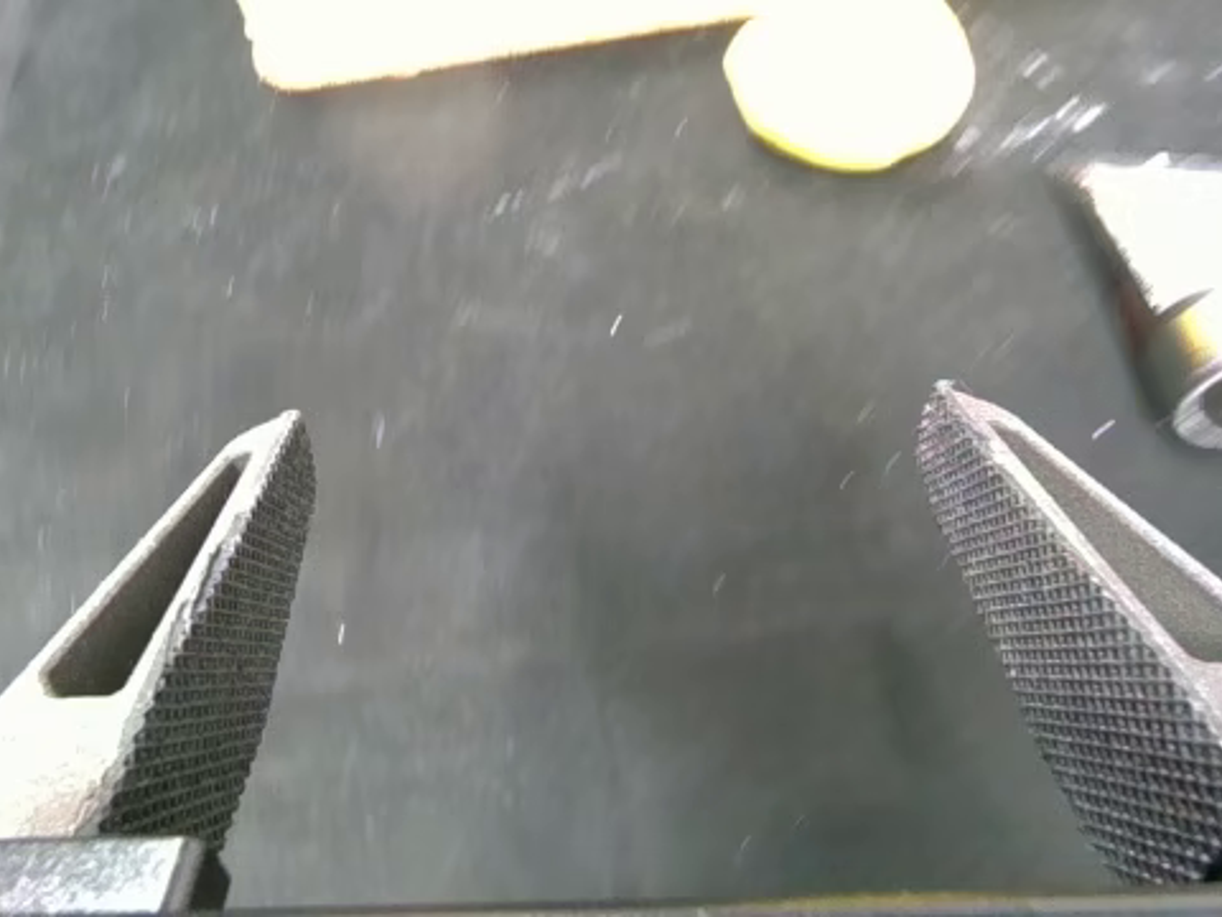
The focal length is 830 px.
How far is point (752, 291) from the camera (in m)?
0.320
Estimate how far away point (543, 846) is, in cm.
24.1
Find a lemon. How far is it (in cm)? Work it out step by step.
Pixel: (851, 90)
Edge pixels: (729, 86), (973, 86)
Size in pixels = 973 - 729 = 244 px
Real size: about 9.1 cm
Depth = focal length * real size / size in pixels = 830 * 9.1 / 244 = 31.0 cm
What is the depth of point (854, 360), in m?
0.303
